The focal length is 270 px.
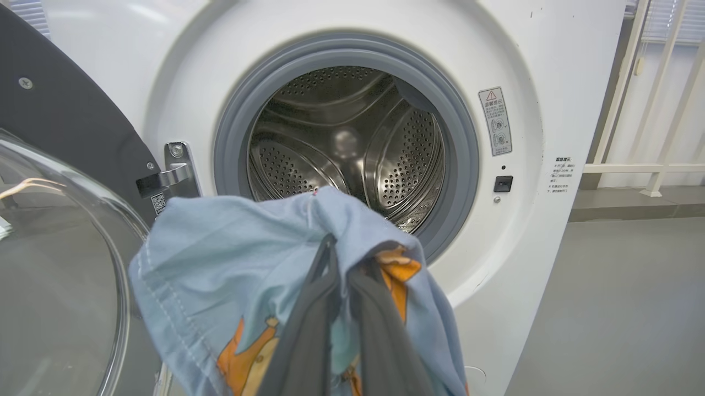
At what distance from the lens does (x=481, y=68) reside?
0.950 feet

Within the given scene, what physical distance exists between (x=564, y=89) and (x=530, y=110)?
3.8 centimetres

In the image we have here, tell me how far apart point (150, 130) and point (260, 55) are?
15.0 centimetres

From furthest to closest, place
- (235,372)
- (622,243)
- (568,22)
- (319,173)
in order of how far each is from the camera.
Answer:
(622,243), (319,173), (568,22), (235,372)

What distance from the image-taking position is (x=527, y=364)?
564 mm

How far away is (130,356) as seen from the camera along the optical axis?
0.224 meters

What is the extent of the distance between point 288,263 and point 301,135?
547 mm

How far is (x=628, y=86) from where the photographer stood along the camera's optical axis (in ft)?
3.500

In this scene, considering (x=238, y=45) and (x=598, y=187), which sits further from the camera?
(x=598, y=187)

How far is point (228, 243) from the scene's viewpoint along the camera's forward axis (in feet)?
0.294

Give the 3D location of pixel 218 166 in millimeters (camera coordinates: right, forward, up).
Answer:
(-157, 318, 29)

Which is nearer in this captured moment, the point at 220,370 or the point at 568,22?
the point at 220,370

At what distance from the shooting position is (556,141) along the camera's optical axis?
12.13 inches

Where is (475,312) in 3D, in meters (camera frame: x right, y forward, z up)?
(0.185, 0.399, -0.181)

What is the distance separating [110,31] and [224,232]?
12.18 inches

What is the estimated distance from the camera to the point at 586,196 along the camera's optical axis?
1203 millimetres

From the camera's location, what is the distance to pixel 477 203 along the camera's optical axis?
13.96 inches

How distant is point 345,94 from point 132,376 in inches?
20.55

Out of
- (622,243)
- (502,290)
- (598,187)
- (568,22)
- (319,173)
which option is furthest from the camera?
(598,187)

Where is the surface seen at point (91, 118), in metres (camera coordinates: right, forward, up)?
(-0.212, 0.211, 0.060)

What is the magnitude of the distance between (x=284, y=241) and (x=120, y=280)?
0.768 feet

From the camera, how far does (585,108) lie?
0.965 ft

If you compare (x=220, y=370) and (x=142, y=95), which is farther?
(x=142, y=95)
